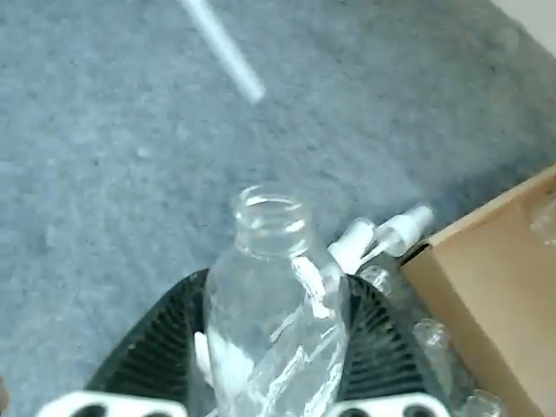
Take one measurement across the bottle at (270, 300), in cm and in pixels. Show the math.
Physical span ≈ 4.3 cm
Edges: (205, 300), (348, 300)
Apparent span = 348 - 205 = 143 px
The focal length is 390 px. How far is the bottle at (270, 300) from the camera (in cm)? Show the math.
Distance = focal length × physical span / apparent span = 390 × 4.3 / 143 = 11.7 cm
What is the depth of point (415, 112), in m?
0.317
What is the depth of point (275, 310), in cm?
11.4
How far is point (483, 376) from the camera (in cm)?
21.6
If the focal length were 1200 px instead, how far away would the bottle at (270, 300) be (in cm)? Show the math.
Distance = focal length × physical span / apparent span = 1200 × 4.3 / 143 = 36.1 cm
